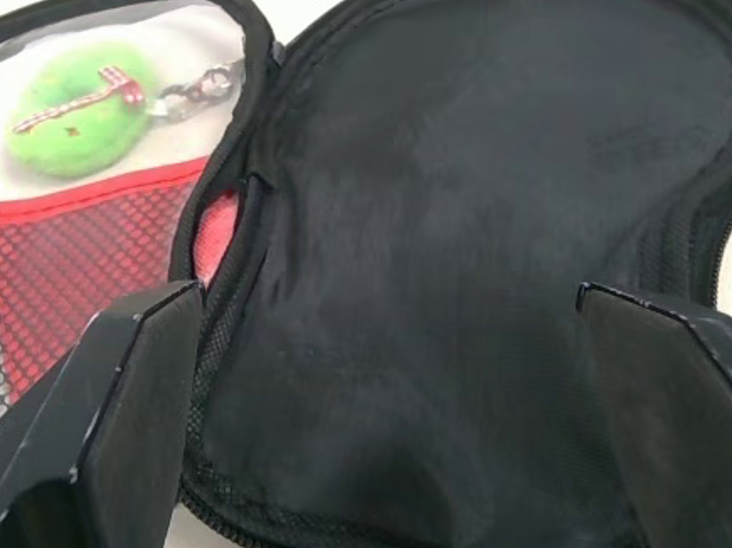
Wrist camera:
| the surface at column 445, row 343 distance from lens | 16.3cm |
| the surface at column 606, row 231 z-depth | 17.3cm |
| front-most of the surface at column 695, row 24, the surface at column 350, row 463 | the surface at column 350, row 463 |
| depth order the surface at column 684, row 148 vs the surface at column 36, row 173 - farther | the surface at column 36, row 173 |
| the surface at column 684, row 234 depth | 16.2cm |
| estimated 3D distance, the surface at column 684, row 234 to the surface at column 606, row 231 | 1.8cm |
